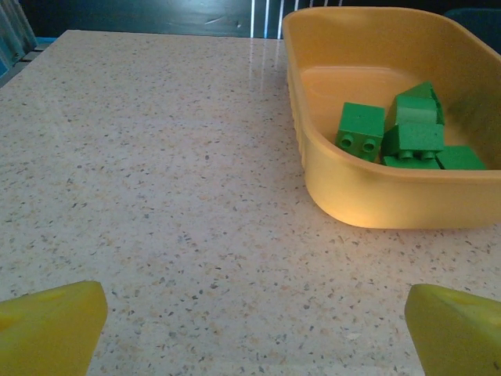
How far in front of the end effector tip, along its axis, is the green bricks at pixel <360, 129>, in inches? Answer in JSON.

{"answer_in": 5.9}

Left/right offset of the green bricks at pixel <360, 129> with respect to the end effector, in inches? Answer in JSON. Count right as positive.

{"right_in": 3.0}

Sideways adjustment for the orange tub at pixel <376, 203>, in inches? Answer in JSON. Use signs: + is right.

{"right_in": 2.7}

